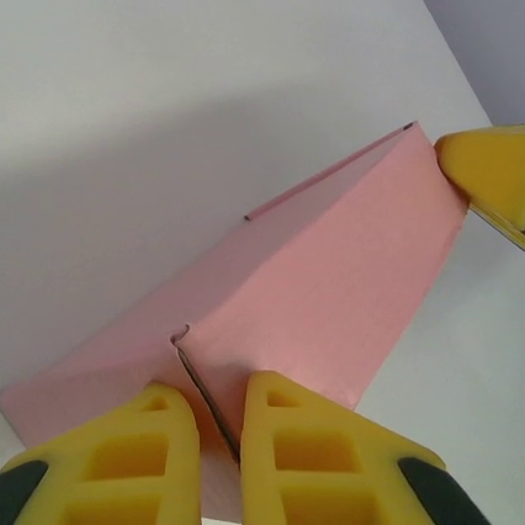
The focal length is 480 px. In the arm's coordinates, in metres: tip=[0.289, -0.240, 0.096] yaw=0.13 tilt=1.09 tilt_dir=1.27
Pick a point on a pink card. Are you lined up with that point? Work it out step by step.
Pink card: pixel (307, 296)
Where the gripper would land if lowered straight down: (50, 434)
Error right in the image ≈ 0.019 m
Error up in the image ≈ 0.024 m
Image right, in the arm's axes = (cos(yaw), sin(yaw)) = (cos(0.13), sin(0.13)) = (0.992, 0.130)
Image up, in the arm's axes = (-sin(yaw), cos(yaw)) = (-0.130, 0.992)
Move = error right × image right + error up × image up = 0.019 × (0.992, 0.130) + 0.024 × (-0.130, 0.992) = (0.016, 0.026) m
Goal = tip + move = (0.289, -0.240) + (0.016, 0.026) = (0.305, -0.214) m
Length of the move = √(0.016² + 0.026²) = 0.031 m
Lined up (within 0.02 m)? 0.031 ≥ 0.02, so no
